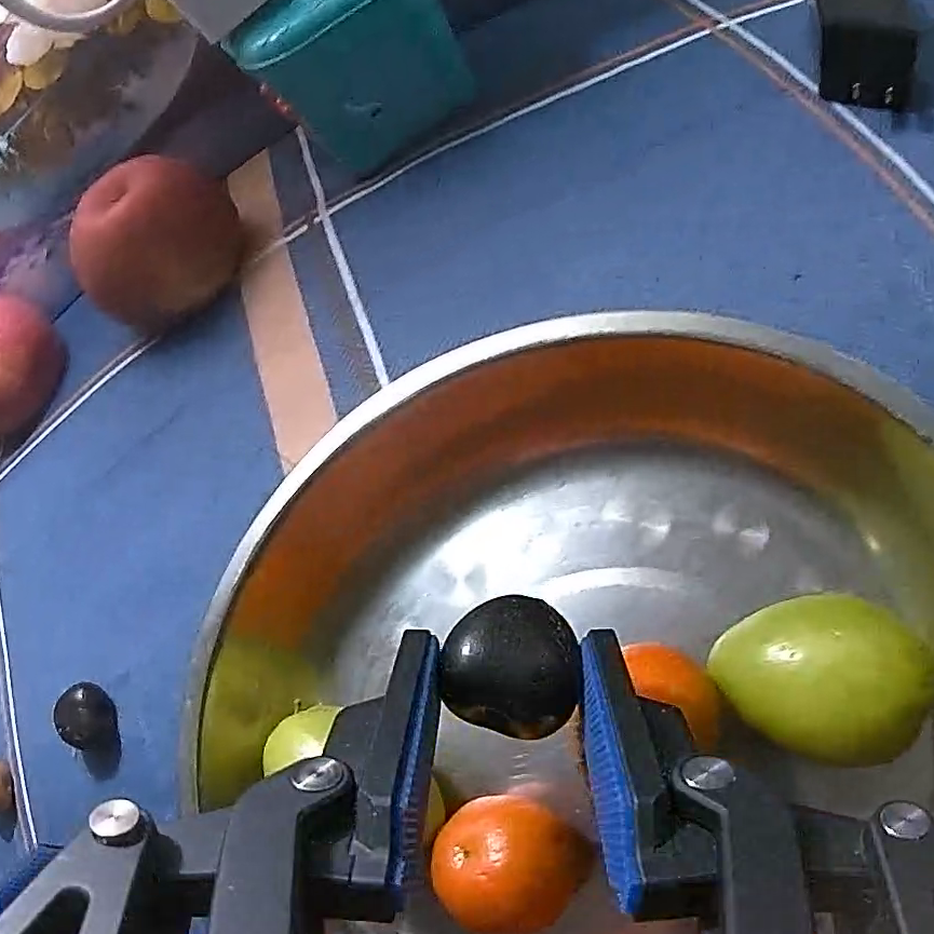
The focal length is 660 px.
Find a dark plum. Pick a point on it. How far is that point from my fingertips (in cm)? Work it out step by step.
Where the fingertips would meet: at (507, 661), depth ≈ 12.9 cm
Dark plum: at (511, 684), depth ≈ 11.4 cm
Ahead = object depth - fingertip depth = 11.4 - 12.9 = -1.5 cm
Right of the fingertips ≈ 0.1 cm
Down from the fingertips ≈ 0.0 cm
Total distance = √(ahead² + right² + down²) = √((-1.5)² + 0.1² + 0.0²) = 1.5 cm
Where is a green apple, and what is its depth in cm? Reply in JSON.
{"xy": [824, 678], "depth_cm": 12.0}
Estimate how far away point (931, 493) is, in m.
0.134
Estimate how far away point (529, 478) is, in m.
0.190
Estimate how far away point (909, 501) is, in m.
0.140
